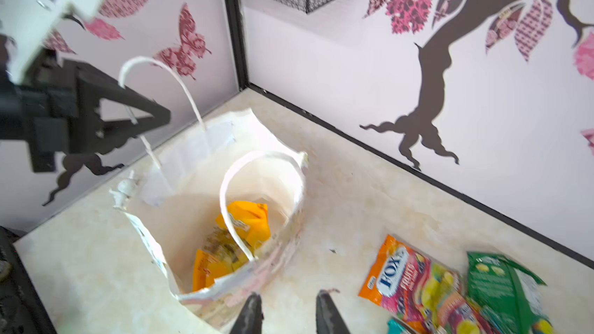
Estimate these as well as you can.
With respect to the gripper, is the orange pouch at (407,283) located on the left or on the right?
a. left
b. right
b
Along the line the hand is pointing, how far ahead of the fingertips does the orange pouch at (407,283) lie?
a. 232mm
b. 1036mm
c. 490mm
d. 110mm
a
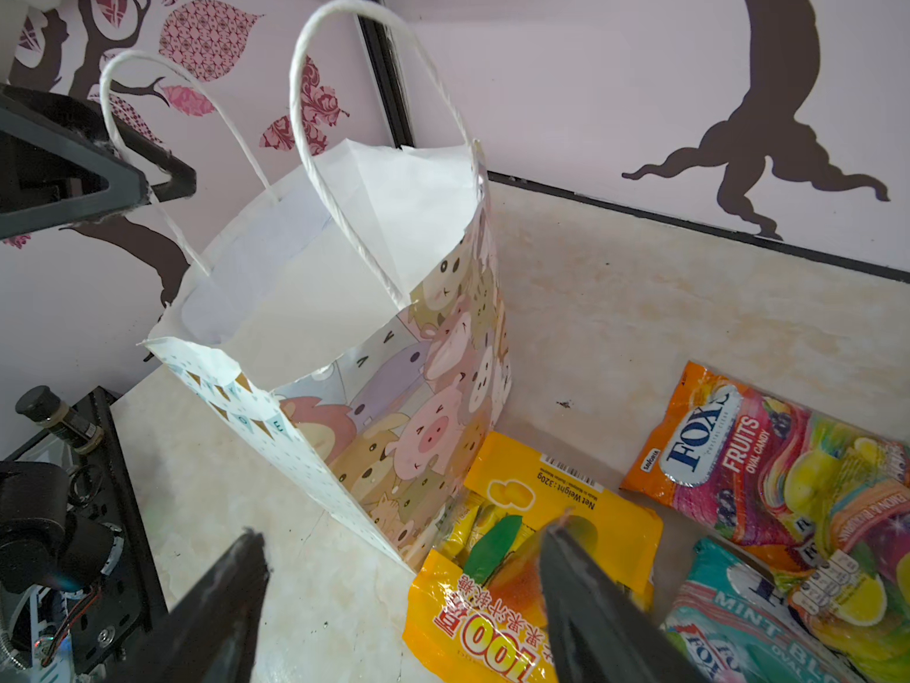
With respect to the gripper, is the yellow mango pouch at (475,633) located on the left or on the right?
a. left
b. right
b
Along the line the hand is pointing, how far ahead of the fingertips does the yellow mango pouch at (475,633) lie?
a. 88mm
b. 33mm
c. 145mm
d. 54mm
a
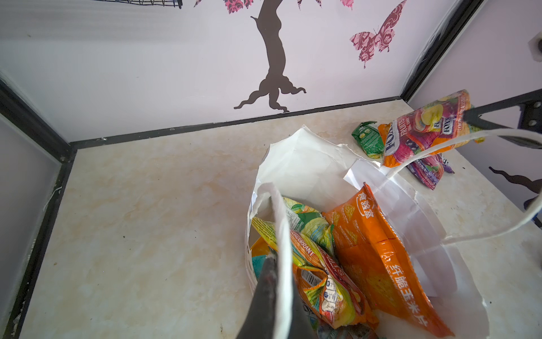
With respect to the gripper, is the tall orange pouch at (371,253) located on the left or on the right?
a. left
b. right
b
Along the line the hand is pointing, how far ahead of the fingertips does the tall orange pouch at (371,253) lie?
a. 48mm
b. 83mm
b
